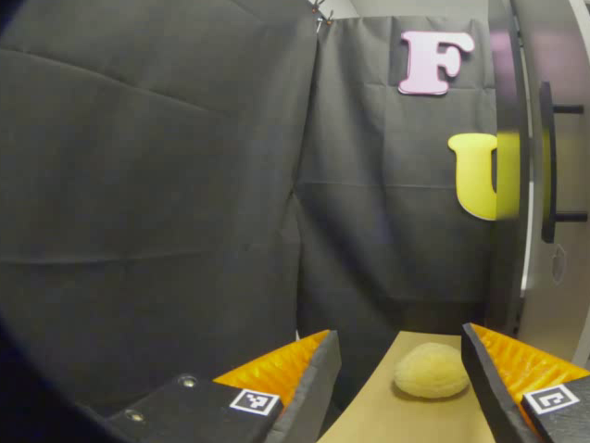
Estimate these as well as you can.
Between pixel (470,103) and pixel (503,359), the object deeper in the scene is pixel (470,103).
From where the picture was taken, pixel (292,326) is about 1012 millimetres away.
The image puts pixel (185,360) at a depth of 667 millimetres.
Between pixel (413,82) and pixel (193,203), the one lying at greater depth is pixel (413,82).
